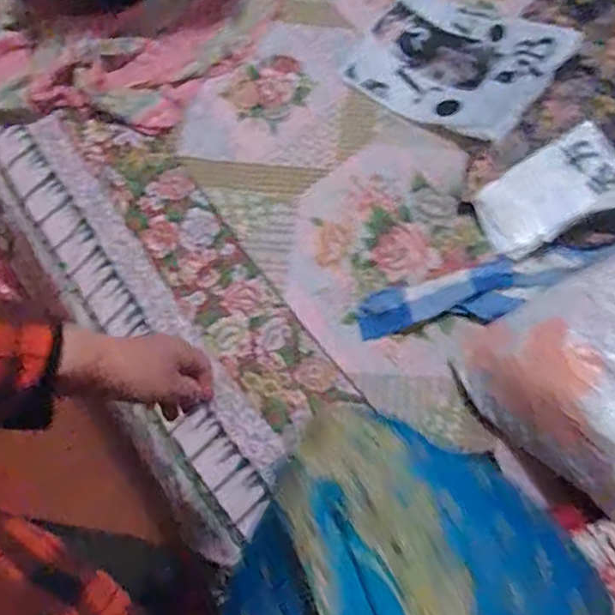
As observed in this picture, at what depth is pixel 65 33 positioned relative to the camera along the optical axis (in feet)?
3.30

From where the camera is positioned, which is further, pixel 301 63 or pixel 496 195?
pixel 301 63

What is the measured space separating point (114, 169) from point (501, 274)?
2.038 feet

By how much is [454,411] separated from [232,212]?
446 mm

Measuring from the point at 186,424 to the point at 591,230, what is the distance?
66.0 cm

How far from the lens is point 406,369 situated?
88.0 centimetres

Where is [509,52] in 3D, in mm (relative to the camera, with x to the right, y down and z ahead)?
(328, -413, 995)

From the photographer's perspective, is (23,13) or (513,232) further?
(23,13)

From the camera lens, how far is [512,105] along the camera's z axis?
959mm

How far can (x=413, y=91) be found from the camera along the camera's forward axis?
1028 millimetres

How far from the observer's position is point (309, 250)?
94.0 cm

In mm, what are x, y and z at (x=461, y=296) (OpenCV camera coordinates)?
(219, -16, 884)

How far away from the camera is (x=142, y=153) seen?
99.8 centimetres

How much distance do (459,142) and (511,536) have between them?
2.352 feet

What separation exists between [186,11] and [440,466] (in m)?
0.94

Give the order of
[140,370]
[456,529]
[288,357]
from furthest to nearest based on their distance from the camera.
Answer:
[288,357], [140,370], [456,529]

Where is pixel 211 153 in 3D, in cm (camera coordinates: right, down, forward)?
(-15.4, -24.6, 99.4)

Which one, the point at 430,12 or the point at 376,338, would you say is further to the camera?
the point at 430,12

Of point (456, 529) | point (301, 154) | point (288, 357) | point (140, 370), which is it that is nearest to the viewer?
point (456, 529)

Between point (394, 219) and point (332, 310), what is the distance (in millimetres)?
174

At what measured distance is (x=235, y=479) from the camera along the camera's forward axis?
2.795 ft

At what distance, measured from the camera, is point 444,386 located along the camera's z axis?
869 mm

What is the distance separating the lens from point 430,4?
3.550 feet
